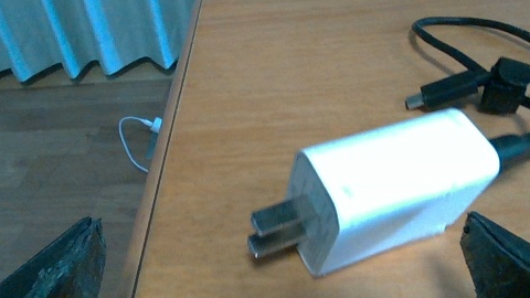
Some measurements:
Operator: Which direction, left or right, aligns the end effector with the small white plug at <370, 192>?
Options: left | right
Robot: right
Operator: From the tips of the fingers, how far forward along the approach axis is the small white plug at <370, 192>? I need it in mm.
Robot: 8 mm
